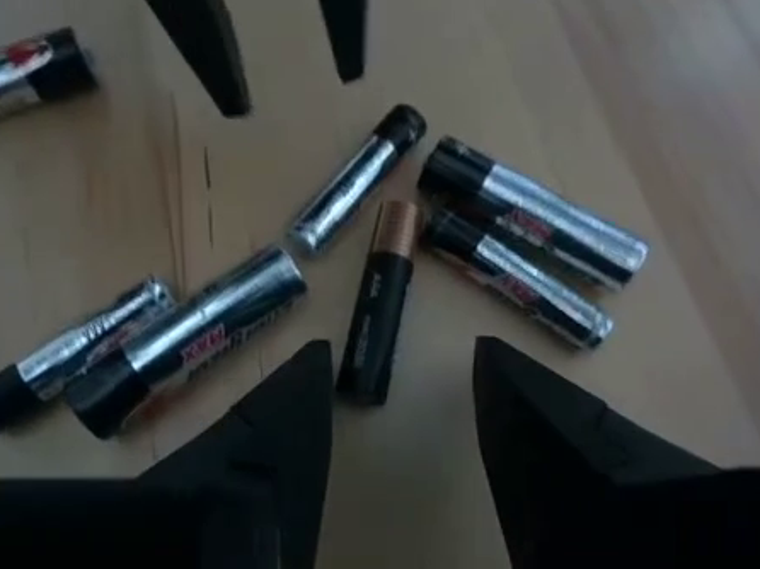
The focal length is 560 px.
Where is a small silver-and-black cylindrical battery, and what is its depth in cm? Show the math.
Location: (466, 246)
Endpoints: (430, 222), (604, 338)
Apparent span = √((604 − 430)² + (338 − 222)²) = 209 px
Actual span ≈ 4.3 cm
Depth = focal length × actual span ÷ apparent span = 560 × 4.3 ÷ 209 = 11.5 cm
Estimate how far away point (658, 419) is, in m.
0.112
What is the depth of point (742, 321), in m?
0.120
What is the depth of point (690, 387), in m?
0.115
